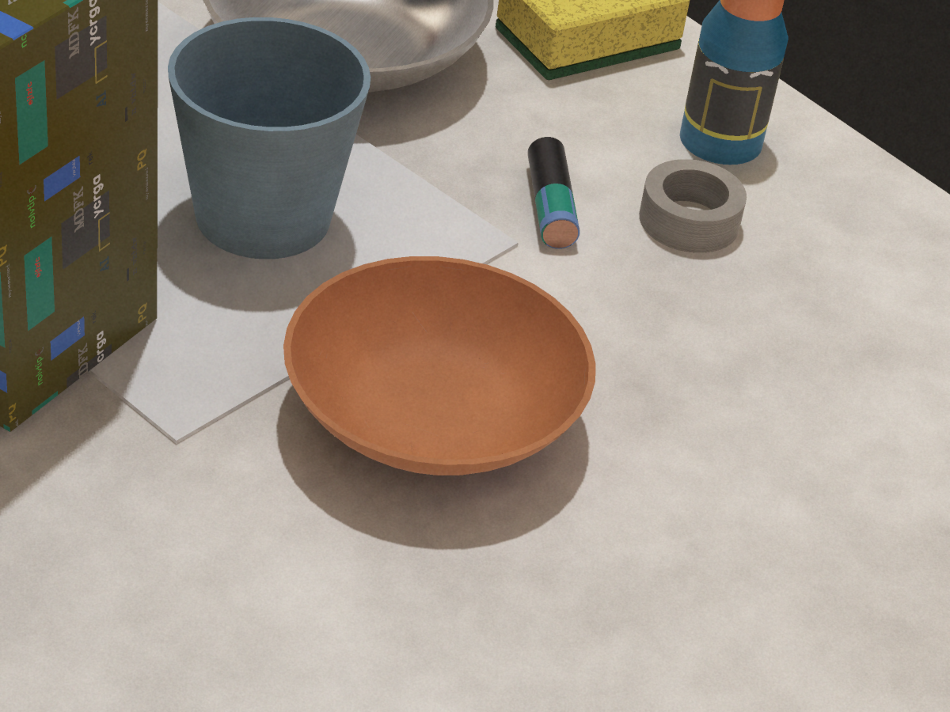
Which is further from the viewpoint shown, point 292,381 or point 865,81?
point 865,81

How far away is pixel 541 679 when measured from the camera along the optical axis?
0.774 metres

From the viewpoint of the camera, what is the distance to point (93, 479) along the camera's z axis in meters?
0.828

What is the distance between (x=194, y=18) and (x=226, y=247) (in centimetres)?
19.7

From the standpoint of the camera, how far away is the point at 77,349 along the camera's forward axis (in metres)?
0.856

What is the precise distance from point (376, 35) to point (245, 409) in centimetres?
28.9

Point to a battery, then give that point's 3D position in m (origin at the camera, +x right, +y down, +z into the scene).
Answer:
(552,193), at (0.037, -0.076, 0.973)

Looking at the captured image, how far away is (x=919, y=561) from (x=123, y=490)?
0.322 meters

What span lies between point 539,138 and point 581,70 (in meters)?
0.091

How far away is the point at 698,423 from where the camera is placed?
35.03 inches

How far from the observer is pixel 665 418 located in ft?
2.919

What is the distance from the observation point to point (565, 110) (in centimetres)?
105.7

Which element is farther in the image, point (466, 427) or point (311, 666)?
point (466, 427)

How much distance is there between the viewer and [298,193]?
0.911 m

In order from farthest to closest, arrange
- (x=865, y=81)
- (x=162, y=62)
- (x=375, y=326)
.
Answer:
(x=865, y=81) > (x=162, y=62) > (x=375, y=326)

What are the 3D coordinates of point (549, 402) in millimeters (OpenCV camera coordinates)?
(31, 19, 867)

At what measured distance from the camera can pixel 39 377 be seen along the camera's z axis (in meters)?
0.840

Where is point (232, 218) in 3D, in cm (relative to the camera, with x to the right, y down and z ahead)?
(-10.8, -6.1, 92.2)
